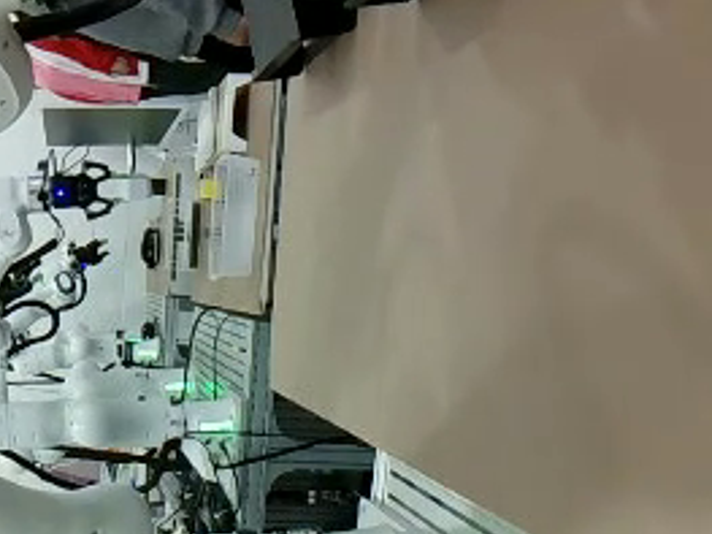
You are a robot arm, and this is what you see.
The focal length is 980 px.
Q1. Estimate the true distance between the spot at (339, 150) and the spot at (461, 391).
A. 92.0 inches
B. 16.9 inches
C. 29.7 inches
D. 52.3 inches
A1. B.

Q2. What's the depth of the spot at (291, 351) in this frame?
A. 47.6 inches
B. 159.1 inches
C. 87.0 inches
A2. A.

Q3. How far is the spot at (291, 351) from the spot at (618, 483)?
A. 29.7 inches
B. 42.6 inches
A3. A.

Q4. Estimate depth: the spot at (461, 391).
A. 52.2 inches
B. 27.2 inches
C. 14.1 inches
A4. B.

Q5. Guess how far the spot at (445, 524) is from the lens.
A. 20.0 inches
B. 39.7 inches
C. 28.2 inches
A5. B.

